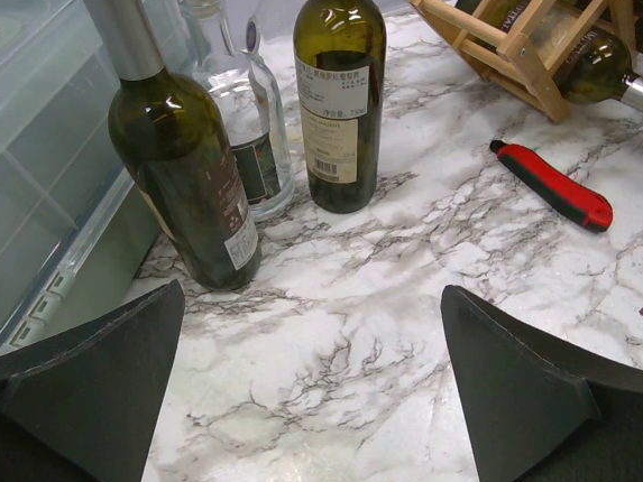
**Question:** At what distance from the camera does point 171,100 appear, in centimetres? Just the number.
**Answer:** 27.1

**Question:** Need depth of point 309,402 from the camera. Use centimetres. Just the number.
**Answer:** 36.4

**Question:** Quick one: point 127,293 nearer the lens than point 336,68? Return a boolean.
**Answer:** false

